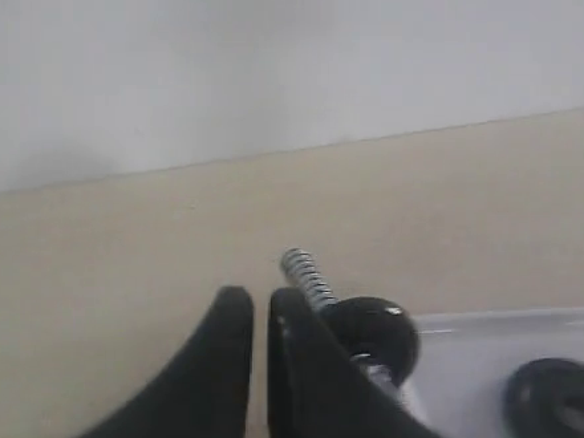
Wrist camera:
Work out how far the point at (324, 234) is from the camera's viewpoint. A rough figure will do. about 596 mm
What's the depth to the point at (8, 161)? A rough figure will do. about 595 mm
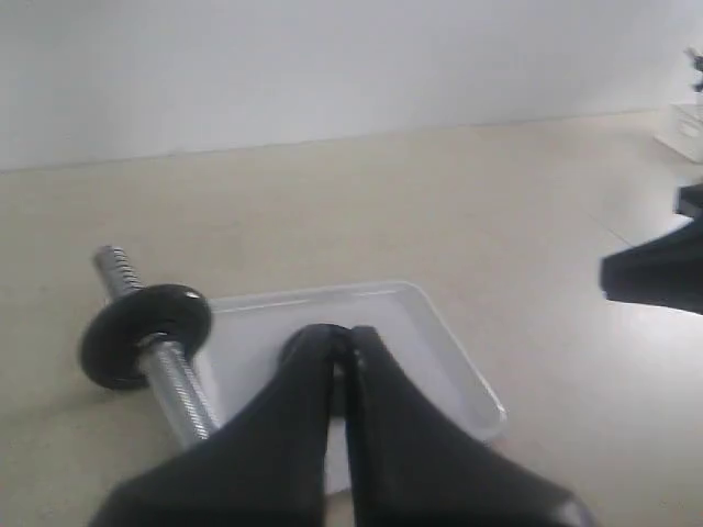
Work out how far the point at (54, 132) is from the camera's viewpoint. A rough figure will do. about 579 mm
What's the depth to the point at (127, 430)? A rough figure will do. about 393 mm
